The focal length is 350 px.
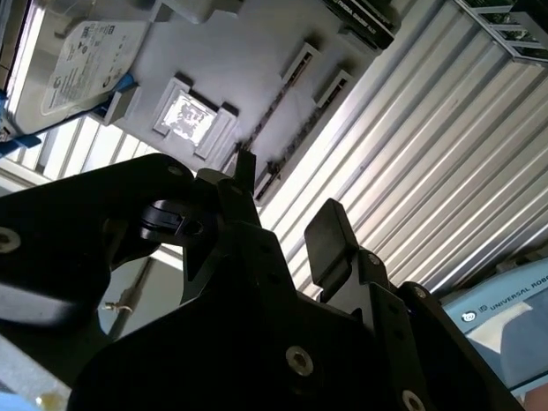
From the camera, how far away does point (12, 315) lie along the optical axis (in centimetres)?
6.1

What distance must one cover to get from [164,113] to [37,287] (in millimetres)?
272

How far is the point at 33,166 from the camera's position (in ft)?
1.149

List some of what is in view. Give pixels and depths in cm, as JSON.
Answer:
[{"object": "ram", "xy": [276, 103], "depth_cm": 31.2}, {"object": "tray", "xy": [248, 55], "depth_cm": 29.3}]

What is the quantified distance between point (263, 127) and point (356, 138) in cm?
9.1

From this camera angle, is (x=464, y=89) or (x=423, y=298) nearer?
(x=423, y=298)

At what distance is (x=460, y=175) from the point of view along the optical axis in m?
0.357

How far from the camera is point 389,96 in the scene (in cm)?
31.8

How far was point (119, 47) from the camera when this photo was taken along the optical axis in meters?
0.247

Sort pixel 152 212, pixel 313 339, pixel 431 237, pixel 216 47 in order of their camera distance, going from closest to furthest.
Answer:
pixel 313 339
pixel 152 212
pixel 216 47
pixel 431 237

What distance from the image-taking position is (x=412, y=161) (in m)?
0.350

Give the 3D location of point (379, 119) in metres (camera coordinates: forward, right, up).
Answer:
(0.329, 0.099, 0.081)

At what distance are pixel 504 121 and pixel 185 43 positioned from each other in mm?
301

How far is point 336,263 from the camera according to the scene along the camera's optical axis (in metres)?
0.127

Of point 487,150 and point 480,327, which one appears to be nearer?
point 487,150

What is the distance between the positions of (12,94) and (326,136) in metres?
0.245

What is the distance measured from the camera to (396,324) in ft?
0.277

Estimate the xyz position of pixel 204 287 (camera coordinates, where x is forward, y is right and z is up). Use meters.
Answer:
(0.094, -0.019, -0.022)
